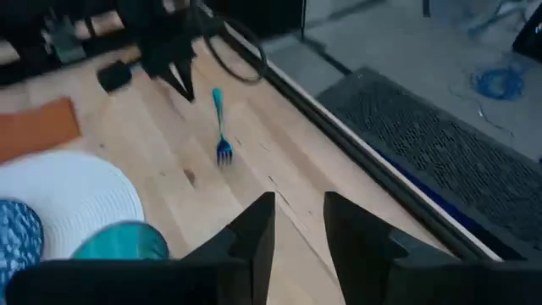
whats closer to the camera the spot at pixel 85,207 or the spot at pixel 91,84 The spot at pixel 85,207.
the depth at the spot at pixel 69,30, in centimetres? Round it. 63 centimeters.
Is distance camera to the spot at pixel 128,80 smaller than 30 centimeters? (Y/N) N.
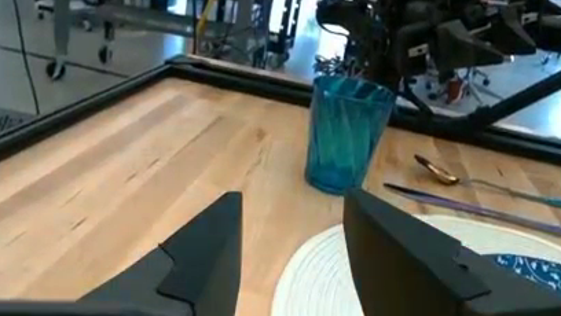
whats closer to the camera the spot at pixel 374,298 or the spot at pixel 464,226 The spot at pixel 374,298.
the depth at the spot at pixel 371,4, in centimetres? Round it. 74 centimeters.
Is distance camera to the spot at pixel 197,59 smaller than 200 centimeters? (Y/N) Y.
